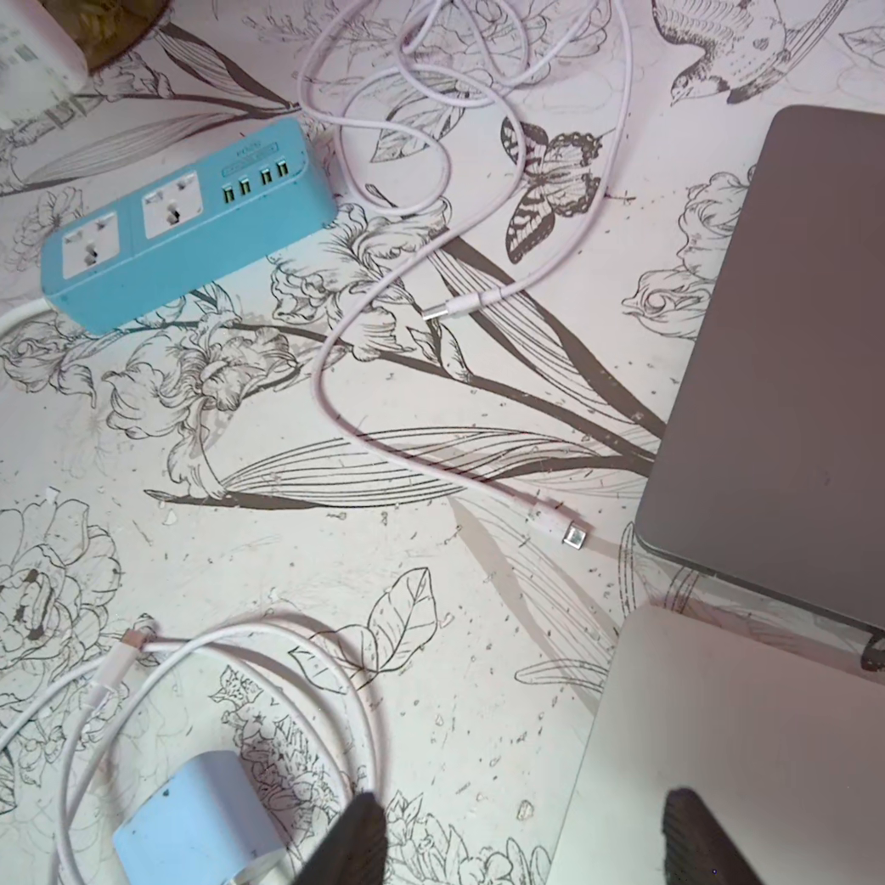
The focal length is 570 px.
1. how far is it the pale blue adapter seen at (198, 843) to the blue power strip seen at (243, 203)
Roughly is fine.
About 27 cm
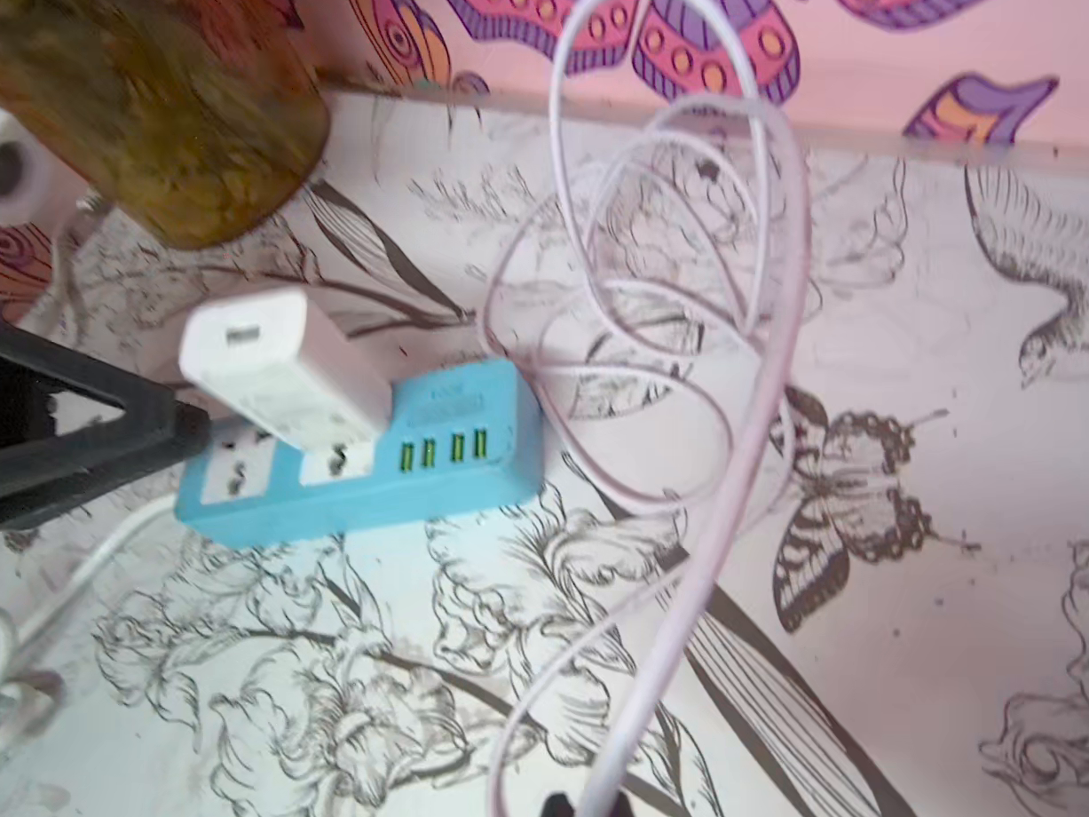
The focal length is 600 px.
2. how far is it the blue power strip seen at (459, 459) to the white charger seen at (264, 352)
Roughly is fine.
About 7 cm
